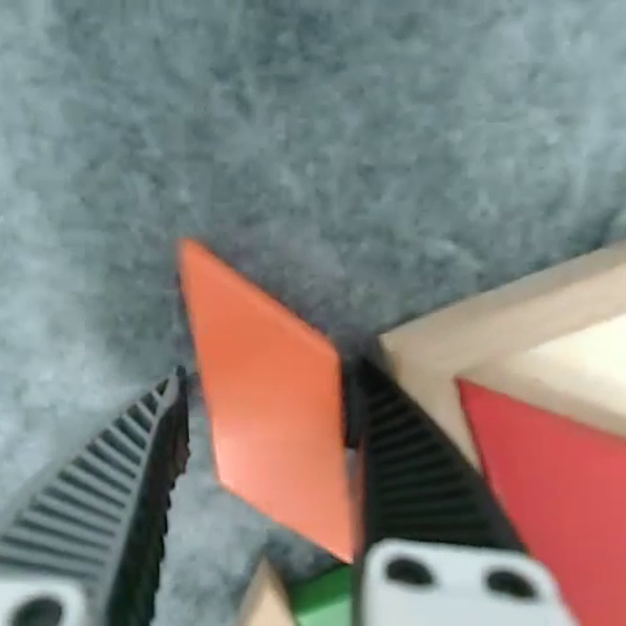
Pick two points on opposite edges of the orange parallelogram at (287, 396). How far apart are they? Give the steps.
True span ≈ 2.6 cm
Opposite edges: (208, 412), (340, 386)
Span in pixels = √((340 - 208)² + (412 - 386)²) = 135 px
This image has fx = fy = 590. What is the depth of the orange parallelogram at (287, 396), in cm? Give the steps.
Distance = focal length · true span / span in pixels = 590 · 2.6 / 135 = 11.4 cm
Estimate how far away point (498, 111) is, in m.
0.100
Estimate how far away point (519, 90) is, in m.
0.099
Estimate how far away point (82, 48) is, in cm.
9.6
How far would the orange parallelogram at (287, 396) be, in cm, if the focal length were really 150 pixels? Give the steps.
Distance = focal length · true span / span in pixels = 150 · 2.6 / 135 = 2.9 cm
